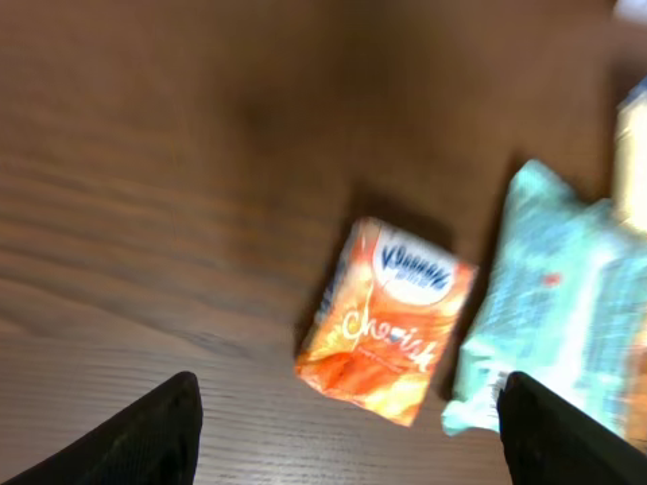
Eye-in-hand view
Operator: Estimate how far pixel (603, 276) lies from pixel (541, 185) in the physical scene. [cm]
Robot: 6 cm
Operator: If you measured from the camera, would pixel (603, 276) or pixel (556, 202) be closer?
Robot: pixel (603, 276)
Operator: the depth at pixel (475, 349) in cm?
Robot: 19 cm
